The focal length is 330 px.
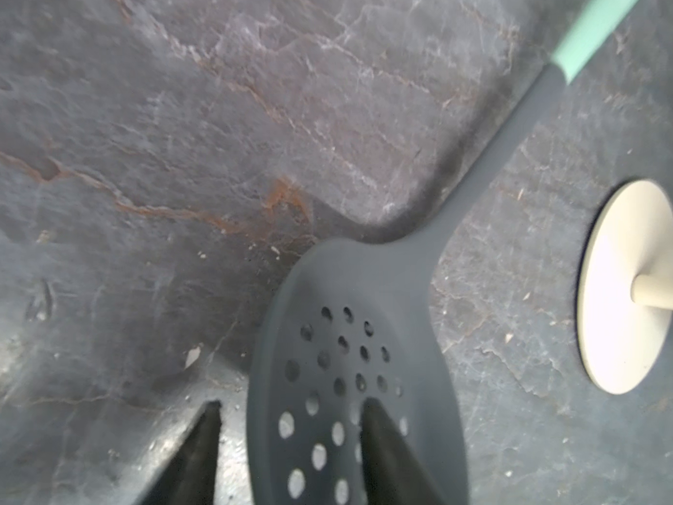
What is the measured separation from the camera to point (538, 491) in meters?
0.229

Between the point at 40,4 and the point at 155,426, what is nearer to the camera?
the point at 40,4

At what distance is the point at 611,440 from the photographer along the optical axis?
0.278 meters

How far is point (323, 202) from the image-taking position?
0.124 metres

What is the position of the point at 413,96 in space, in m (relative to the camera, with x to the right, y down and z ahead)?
(0.031, -0.062, 0.142)

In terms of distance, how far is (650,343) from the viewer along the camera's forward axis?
28.7cm

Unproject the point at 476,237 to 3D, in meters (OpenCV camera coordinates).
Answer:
(0.068, -0.007, 0.173)

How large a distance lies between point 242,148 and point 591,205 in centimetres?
22.7

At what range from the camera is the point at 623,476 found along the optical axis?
0.976 ft

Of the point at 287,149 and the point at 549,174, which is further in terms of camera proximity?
the point at 549,174

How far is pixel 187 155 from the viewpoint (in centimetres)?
9.5

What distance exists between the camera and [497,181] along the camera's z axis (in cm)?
17.7

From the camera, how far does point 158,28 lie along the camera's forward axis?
8.7 centimetres

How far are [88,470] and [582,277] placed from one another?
0.871ft

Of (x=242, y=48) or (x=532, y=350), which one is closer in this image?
(x=242, y=48)

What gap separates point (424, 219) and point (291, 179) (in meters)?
0.067

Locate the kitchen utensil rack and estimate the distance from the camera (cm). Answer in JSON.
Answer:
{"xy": [627, 287], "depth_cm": 25.6}

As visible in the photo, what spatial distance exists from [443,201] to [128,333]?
0.450 feet
